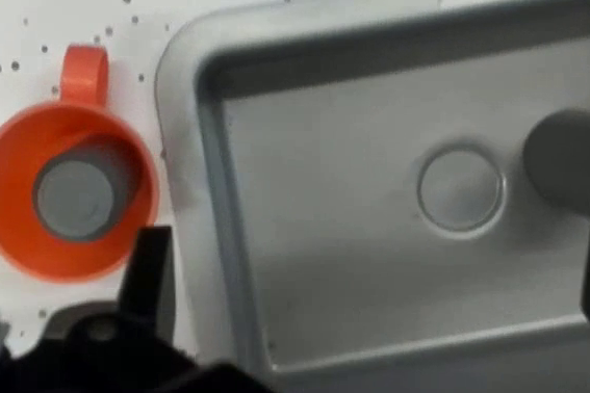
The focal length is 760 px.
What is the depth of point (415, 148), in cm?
34.9
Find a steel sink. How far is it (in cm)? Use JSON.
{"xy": [203, 40], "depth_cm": 27.3}
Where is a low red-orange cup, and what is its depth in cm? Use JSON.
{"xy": [14, 232], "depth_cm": 24.5}
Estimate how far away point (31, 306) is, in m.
0.284
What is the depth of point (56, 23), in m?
0.273
